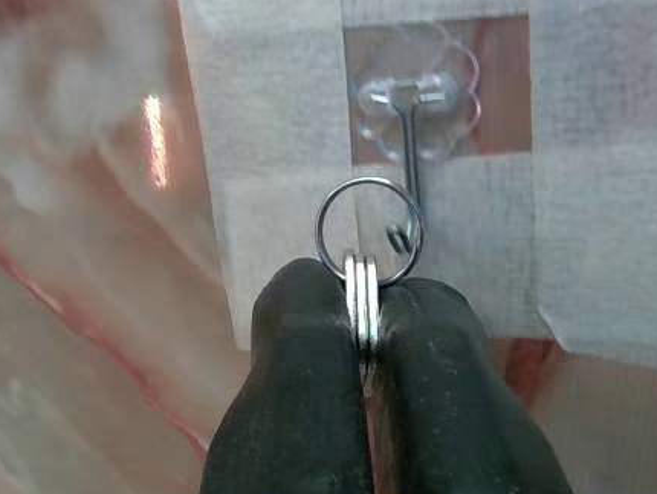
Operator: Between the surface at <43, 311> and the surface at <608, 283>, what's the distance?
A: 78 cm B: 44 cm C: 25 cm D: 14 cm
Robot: D
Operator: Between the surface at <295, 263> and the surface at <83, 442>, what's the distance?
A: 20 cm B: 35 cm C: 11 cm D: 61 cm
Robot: C
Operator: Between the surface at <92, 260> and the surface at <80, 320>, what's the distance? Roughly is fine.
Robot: 2 cm.
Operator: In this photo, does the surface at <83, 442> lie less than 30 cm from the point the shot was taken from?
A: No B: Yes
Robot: B
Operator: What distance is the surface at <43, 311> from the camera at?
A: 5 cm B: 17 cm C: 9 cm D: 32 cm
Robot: B
